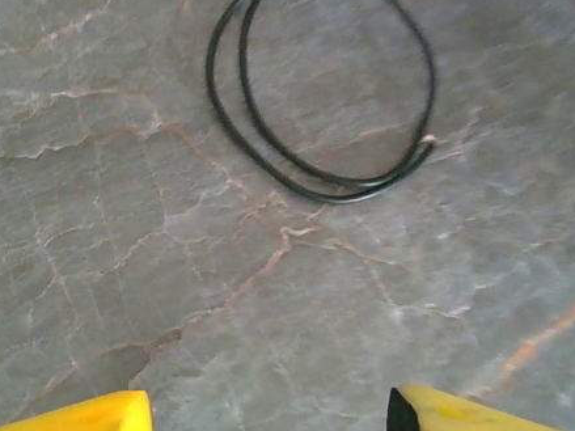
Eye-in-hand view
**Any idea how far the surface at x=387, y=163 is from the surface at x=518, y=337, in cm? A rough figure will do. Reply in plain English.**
About 9cm.

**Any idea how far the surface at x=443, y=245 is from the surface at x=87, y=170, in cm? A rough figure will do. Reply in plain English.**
About 14cm.

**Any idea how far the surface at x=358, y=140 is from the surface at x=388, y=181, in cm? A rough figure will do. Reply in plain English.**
About 2cm.

